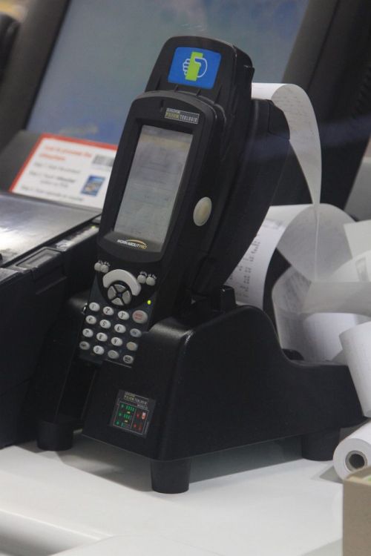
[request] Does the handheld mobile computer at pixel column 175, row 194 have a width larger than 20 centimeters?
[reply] no
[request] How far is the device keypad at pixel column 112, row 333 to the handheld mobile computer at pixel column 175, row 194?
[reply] approximately 10.4 centimeters
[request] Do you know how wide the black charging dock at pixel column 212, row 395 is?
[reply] approximately 12.4 centimeters
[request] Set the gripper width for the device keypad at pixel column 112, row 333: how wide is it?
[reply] approximately 4.7 centimeters
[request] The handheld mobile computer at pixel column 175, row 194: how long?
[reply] approximately 22.6 centimeters
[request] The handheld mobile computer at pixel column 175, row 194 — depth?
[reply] approximately 87.4 centimeters
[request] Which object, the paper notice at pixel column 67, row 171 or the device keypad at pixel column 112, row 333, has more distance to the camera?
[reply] the paper notice
